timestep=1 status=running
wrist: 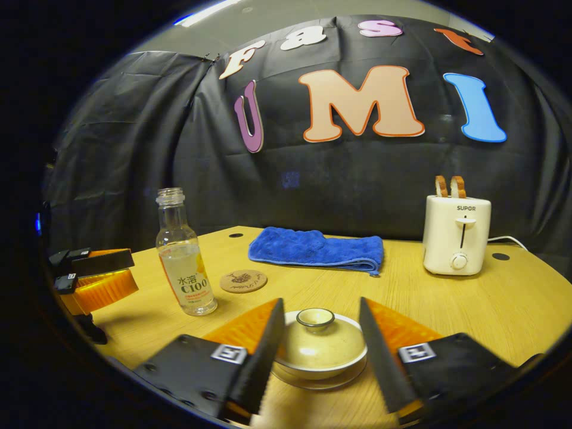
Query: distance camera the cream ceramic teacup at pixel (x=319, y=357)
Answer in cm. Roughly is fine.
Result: 9 centimeters.
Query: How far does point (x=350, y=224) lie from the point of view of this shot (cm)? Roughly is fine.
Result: 61 centimeters.
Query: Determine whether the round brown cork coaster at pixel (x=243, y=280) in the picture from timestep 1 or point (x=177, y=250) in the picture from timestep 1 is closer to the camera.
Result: Point (x=177, y=250) in the picture from timestep 1.
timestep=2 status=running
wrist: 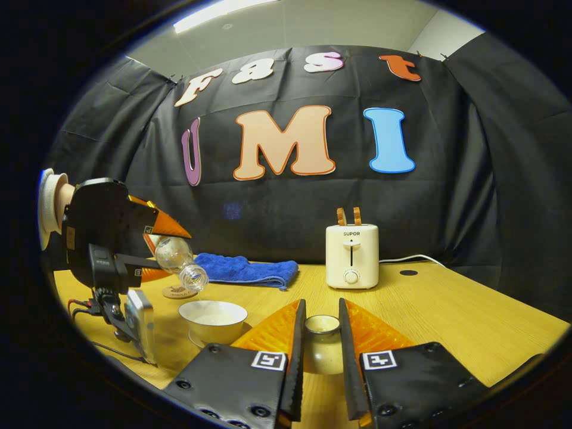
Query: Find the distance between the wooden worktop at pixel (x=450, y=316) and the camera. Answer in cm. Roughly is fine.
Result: 19 centimeters.
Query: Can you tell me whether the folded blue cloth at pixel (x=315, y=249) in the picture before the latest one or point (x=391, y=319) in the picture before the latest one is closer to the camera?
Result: Point (x=391, y=319) in the picture before the latest one.
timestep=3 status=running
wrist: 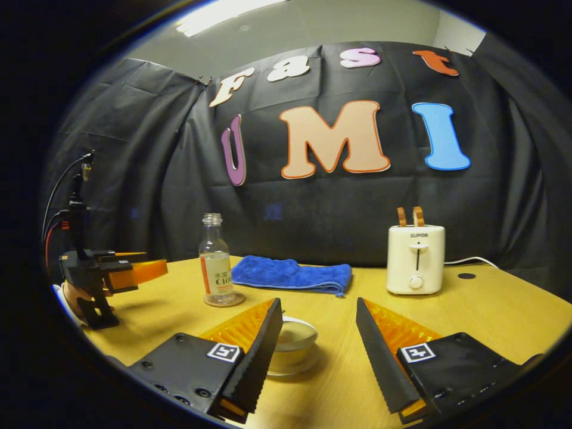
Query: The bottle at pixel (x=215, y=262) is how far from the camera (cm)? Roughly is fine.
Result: 34 centimeters.
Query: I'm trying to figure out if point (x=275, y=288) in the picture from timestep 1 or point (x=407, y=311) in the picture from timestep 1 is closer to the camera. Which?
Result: Point (x=407, y=311) in the picture from timestep 1.
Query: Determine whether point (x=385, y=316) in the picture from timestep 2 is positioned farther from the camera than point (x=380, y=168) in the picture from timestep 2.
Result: No.
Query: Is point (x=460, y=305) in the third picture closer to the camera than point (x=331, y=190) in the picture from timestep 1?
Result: Yes.
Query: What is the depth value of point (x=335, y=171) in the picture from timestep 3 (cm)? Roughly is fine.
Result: 63 centimeters.
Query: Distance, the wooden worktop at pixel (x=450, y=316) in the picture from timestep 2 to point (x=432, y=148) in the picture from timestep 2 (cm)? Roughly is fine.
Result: 63 centimeters.
